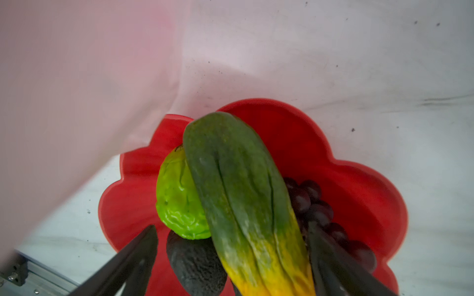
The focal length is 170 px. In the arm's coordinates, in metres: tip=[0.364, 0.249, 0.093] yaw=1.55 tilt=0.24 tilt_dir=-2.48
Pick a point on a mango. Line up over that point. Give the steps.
Mango: pixel (238, 192)
Where the gripper would land: (232, 236)
Offset right in the image ≈ 0.003 m
Offset up in the image ≈ 0.032 m
Image right, in the arm's axes = (cos(yaw), sin(yaw)) = (cos(1.55), sin(1.55)) = (0.021, 1.000)
Image up, in the arm's axes = (-sin(yaw), cos(yaw)) = (-1.000, 0.021)
Move = offset right * image right + offset up * image up = 0.003 * (0.021, 1.000) + 0.032 * (-1.000, 0.021) = (-0.032, 0.004) m
New position = tip + move = (0.364, 0.249) + (-0.032, 0.004) = (0.332, 0.253) m
Distance to move = sqrt((-0.032)^2 + 0.004^2) = 0.032 m
Lined up to begin with (within 0.02 m)? 0.032 >= 0.02, so no
